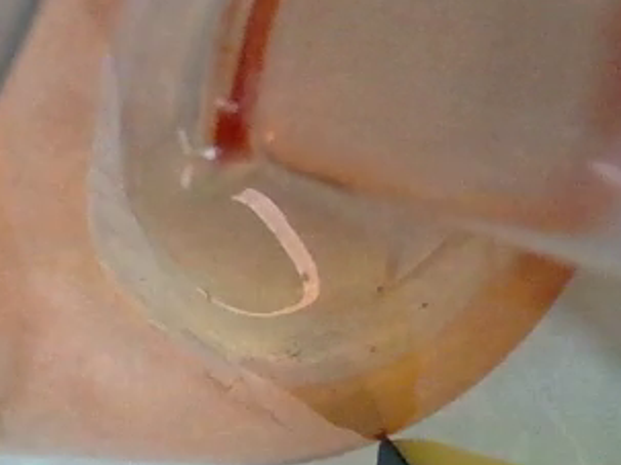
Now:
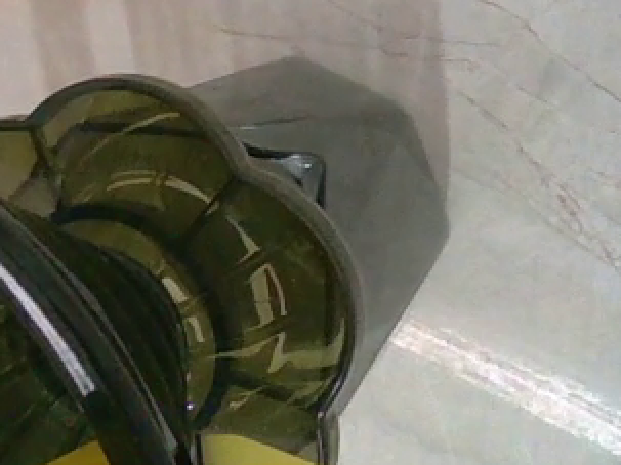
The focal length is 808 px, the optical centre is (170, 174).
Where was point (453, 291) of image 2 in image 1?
out of view
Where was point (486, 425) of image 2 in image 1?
out of view
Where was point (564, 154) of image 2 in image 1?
out of view
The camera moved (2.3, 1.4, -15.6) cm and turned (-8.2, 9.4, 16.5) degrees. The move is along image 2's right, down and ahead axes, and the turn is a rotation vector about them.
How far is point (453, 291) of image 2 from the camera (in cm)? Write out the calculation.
Same point in image 1: out of view, so can't triangulate
Depth ≈ 23.4 cm
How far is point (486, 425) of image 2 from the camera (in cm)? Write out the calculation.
Same point in image 1: out of view, so can't triangulate
Depth ≈ 23.7 cm
